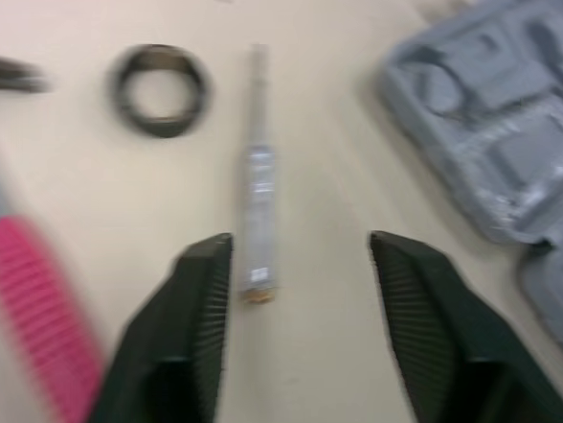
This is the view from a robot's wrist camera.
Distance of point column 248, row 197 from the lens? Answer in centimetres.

It's about 16.9 cm away.

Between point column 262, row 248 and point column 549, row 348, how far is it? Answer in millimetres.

About 144 mm.

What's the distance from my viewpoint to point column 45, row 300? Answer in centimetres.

13.0 cm.

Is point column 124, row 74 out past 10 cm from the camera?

Yes

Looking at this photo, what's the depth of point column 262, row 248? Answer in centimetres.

That's 16.1 cm.

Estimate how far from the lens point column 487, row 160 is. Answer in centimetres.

19.2 cm or so.

